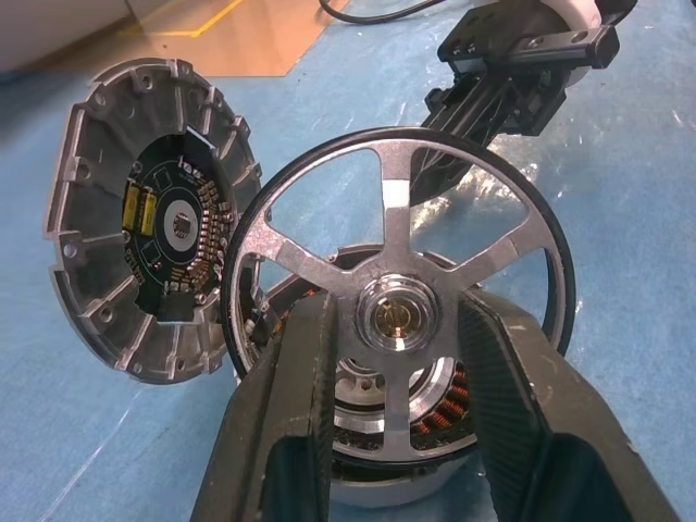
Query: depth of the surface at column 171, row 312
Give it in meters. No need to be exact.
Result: 0.13 m or so.
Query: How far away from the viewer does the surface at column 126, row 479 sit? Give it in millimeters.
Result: It's roughly 162 mm from the lens.
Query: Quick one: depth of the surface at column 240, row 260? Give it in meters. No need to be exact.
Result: It's 0.10 m away.
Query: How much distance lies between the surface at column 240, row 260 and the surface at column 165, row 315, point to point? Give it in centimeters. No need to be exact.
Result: Looks like 4 cm.
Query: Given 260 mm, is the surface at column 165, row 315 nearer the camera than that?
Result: yes
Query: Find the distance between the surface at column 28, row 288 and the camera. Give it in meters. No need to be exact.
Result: 0.24 m from the camera.
